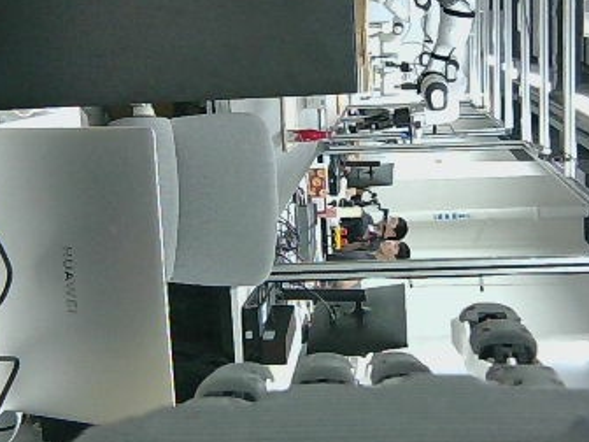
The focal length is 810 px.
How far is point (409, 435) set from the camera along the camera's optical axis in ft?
0.317

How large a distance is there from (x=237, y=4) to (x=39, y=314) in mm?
382

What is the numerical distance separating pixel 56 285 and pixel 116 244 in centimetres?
8.1

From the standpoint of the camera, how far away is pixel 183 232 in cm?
135.3

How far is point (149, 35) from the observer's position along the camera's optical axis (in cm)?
66.4

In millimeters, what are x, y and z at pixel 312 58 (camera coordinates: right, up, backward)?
(15, 131, -654)

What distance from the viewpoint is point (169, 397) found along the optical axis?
0.833 meters

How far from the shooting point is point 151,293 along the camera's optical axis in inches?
31.37

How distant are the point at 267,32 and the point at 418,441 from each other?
1.918 ft

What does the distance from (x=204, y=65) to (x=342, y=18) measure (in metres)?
0.120

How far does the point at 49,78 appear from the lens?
0.690 metres

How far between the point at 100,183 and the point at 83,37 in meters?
0.146

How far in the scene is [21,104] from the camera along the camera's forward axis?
70.5 centimetres

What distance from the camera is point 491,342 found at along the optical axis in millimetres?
268

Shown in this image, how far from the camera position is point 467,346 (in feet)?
1.008

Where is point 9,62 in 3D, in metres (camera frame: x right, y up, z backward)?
(-0.237, 0.133, -0.689)

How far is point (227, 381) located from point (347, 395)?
0.173 ft

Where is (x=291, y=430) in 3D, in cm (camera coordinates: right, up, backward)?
(0.0, -2.6, -10.1)
